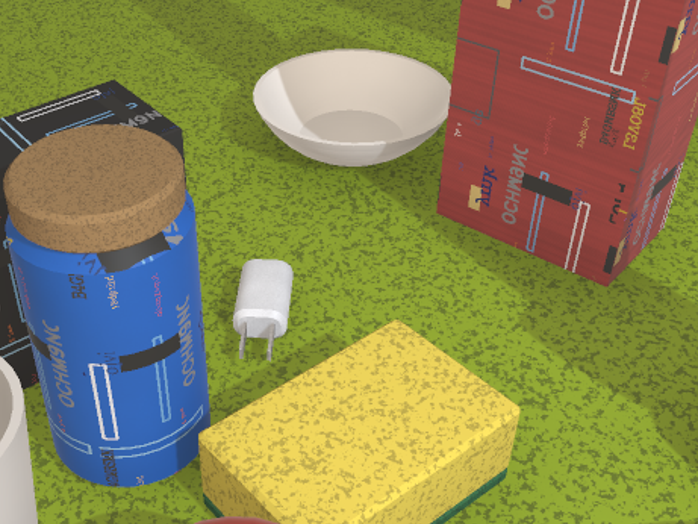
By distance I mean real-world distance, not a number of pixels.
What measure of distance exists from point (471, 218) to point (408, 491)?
0.215 metres

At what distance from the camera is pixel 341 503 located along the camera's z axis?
1.069ft

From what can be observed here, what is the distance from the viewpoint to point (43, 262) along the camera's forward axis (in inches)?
11.99

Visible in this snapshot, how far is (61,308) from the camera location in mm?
313

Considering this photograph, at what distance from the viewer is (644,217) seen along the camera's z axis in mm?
487

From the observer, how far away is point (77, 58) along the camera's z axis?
0.670 metres

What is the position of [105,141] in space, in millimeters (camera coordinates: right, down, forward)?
(-85, -42, 329)

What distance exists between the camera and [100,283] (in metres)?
0.305

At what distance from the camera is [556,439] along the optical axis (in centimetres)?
40.8

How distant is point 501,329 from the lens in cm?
46.0

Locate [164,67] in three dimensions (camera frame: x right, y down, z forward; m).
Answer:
(-0.128, -0.135, 0.661)

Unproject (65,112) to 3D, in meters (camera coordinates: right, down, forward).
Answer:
(-0.122, -0.065, 0.408)

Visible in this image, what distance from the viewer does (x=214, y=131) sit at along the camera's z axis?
1.953 ft
